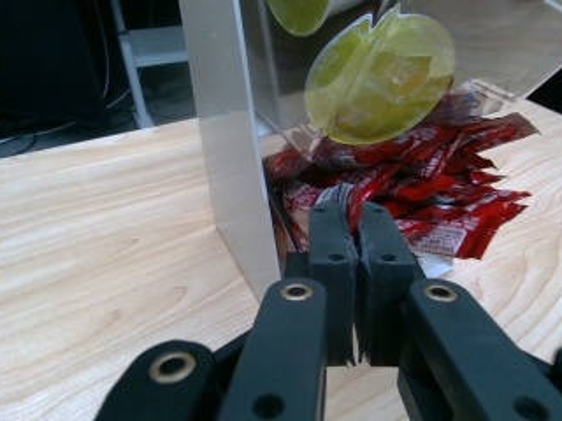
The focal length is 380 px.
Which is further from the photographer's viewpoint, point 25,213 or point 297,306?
point 25,213

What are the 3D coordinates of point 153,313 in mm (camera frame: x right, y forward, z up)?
(-81, 249, -66)

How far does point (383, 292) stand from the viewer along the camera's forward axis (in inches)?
3.06

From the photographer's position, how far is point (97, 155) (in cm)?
39.1

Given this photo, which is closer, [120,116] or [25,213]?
[25,213]

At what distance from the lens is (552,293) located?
0.256 meters

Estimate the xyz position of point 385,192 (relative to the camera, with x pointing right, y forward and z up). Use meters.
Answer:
(0.047, 0.169, 0.008)

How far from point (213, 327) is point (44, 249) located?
14.8 cm

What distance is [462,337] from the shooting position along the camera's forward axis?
5.8 centimetres

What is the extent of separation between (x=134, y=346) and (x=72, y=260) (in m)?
0.093

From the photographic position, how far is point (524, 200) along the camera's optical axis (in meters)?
0.336

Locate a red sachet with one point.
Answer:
(348,193)

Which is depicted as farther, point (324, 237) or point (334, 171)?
point (334, 171)

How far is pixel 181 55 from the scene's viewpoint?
65.10 inches

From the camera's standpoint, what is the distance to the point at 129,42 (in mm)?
1540

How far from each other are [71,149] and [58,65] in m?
1.229

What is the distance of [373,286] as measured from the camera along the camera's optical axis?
78mm

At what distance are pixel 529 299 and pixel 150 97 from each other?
199.2cm
